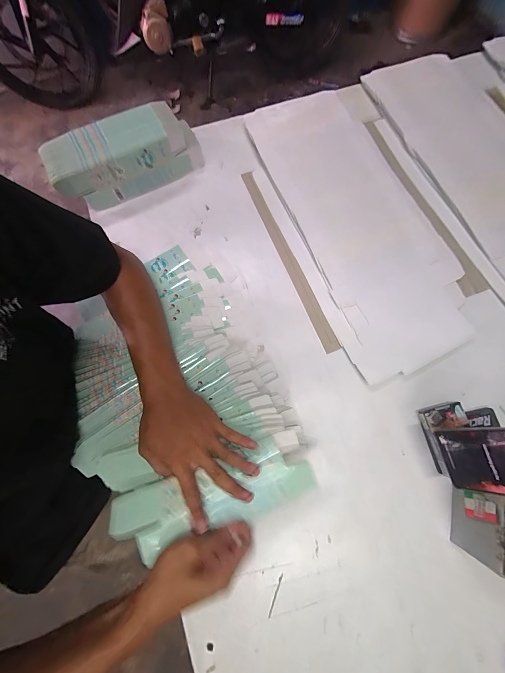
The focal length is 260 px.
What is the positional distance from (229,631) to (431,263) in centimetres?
65.2

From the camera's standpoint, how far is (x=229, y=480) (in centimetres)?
30.8

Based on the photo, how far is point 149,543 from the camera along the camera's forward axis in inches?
11.53

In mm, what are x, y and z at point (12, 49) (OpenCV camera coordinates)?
(-1231, -1475, 1339)

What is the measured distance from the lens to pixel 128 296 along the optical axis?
15.27 inches

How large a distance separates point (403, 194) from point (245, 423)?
20.62 inches

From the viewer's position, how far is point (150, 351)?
1.163 feet

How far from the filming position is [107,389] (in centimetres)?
39.4

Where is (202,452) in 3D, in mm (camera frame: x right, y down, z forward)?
(-62, 145, 326)

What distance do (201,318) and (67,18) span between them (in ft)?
6.653

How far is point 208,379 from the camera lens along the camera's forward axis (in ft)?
1.276

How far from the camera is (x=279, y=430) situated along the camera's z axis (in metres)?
0.362

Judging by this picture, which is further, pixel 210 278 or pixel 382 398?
pixel 210 278

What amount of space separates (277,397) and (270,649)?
0.328 m

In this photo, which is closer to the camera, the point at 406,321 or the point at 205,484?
the point at 205,484

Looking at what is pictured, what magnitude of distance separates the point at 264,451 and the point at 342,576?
0.731 ft

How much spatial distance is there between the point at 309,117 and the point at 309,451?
67.2 cm

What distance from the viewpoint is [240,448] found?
0.347 m

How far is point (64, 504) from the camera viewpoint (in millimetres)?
382

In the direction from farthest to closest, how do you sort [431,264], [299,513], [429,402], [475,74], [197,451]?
[475,74] → [431,264] → [429,402] → [299,513] → [197,451]

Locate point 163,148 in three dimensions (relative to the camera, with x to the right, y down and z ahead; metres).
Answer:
(-0.165, -0.349, 0.484)

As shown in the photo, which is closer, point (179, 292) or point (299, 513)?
point (299, 513)

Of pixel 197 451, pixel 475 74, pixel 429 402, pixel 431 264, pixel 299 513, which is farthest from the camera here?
pixel 475 74
